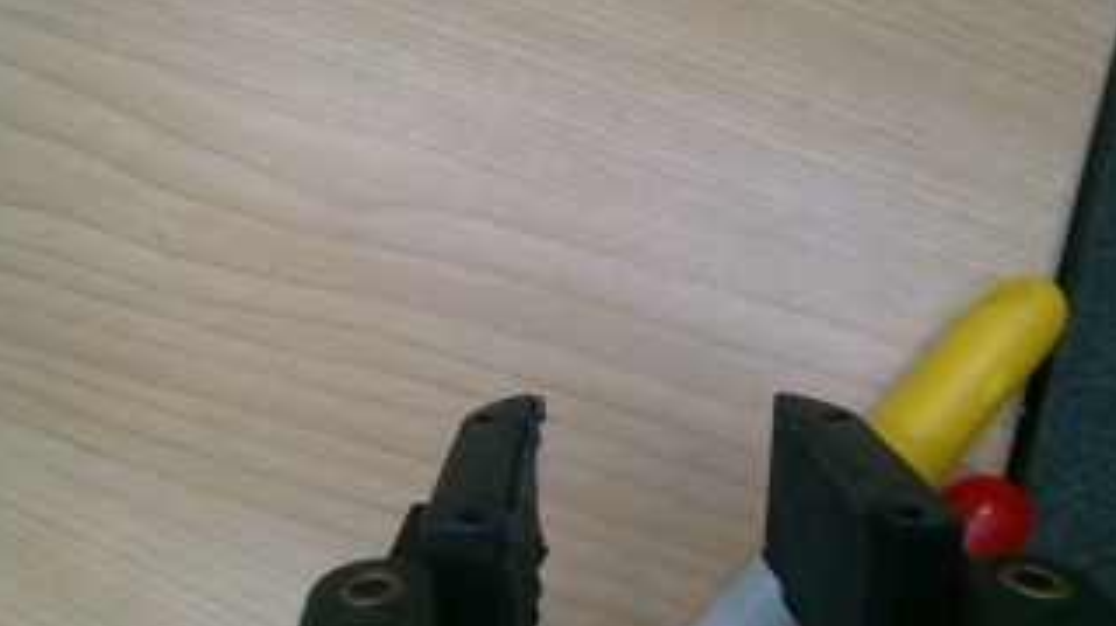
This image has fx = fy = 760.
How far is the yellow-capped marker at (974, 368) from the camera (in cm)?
13.5
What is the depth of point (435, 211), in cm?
16.4
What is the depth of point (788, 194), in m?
0.161
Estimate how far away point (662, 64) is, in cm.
16.9
